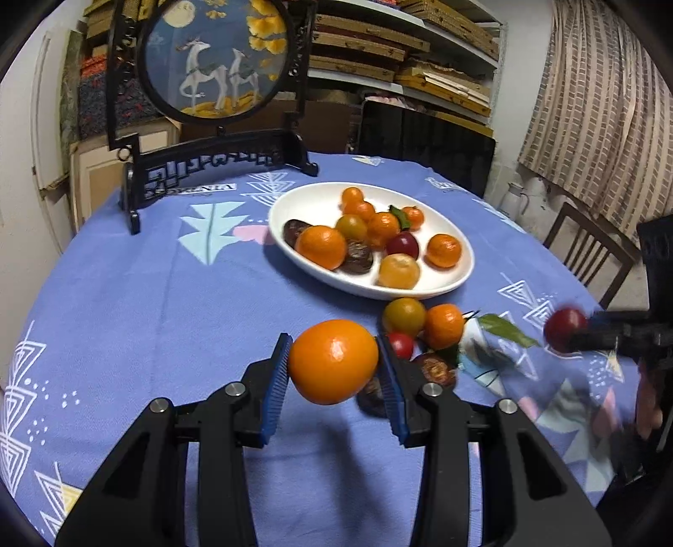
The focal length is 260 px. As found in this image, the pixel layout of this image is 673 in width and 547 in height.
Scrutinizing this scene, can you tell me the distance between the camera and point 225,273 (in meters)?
0.250

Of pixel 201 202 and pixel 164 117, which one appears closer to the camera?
pixel 201 202

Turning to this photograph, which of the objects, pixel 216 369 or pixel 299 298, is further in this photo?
pixel 299 298

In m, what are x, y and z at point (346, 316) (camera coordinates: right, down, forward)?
(0.012, 0.035, 0.228)

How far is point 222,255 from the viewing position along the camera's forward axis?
0.892 feet

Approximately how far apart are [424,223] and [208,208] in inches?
13.11

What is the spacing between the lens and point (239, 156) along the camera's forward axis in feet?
1.470

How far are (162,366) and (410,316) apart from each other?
0.200 m

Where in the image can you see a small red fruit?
[401,345]

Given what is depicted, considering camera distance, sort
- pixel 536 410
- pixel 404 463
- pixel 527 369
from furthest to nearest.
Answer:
pixel 527 369
pixel 536 410
pixel 404 463

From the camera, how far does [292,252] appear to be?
0.232 m

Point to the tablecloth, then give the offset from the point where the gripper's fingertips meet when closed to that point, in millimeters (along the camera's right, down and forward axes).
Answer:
(147, 303), offset (-177, -10, 70)

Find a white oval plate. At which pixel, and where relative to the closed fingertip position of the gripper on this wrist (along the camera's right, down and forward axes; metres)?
[295,206], offset (-0.051, -0.130, 0.208)

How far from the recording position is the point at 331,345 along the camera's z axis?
0.329 ft

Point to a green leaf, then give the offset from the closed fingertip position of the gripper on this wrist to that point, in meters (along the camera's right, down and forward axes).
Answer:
(507, 330), offset (0.156, 0.013, 0.059)

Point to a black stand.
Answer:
[215, 59]

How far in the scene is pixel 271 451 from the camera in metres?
0.130

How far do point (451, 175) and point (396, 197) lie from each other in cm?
127.1

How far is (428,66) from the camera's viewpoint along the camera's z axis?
1104 mm

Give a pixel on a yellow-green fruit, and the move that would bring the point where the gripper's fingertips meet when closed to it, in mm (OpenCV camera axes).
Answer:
(404, 315), offset (57, -4, 69)

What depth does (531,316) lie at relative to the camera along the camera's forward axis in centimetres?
26.6

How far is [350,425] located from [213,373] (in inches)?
4.09

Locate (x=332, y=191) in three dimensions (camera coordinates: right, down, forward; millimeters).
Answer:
(-1, -132, 386)
